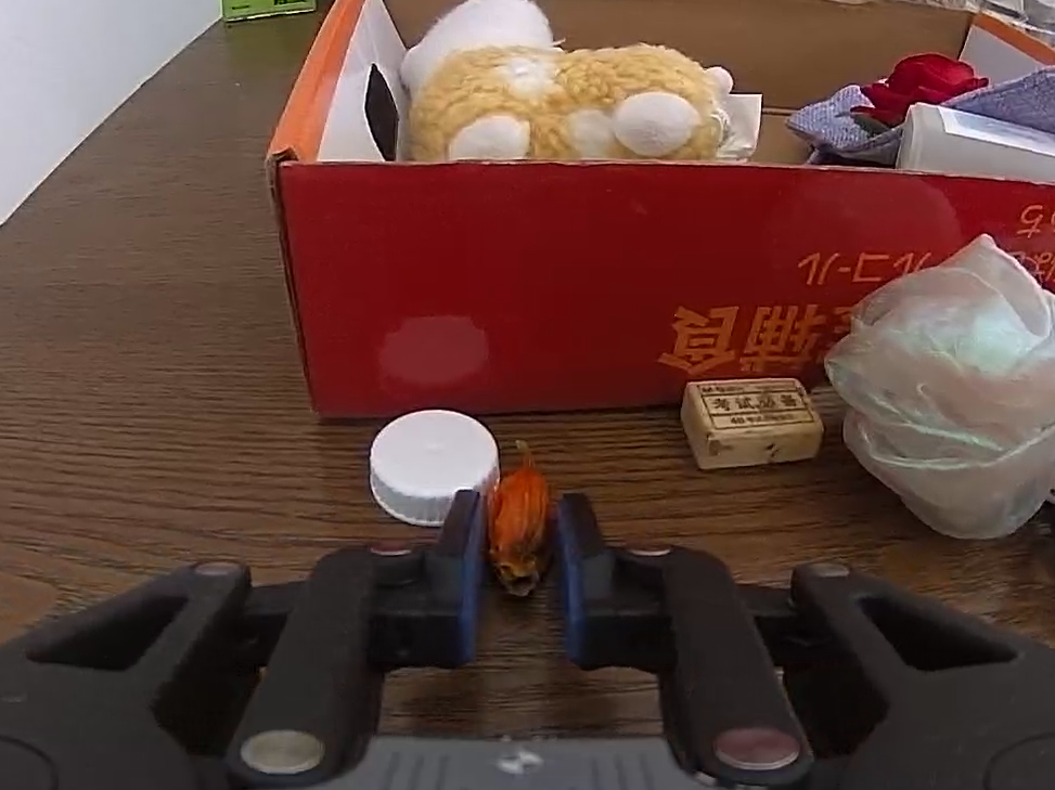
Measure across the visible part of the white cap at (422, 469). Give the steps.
True size ≈ 3.0 cm
Opposite edges: (375, 501), (485, 427)
Apparent size = √((485 − 375)² + (501 − 427)²) = 133 px
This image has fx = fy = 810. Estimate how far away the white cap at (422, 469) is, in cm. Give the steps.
Depth = focal length × true size ÷ apparent size = 810 × 3.0 ÷ 133 = 18.3 cm
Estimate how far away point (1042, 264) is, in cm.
18.8
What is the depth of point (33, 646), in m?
0.069
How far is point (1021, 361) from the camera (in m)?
0.141
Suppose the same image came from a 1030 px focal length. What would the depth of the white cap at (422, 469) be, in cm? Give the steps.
Depth = focal length × true size ÷ apparent size = 1030 × 3.0 ÷ 133 = 23.2 cm
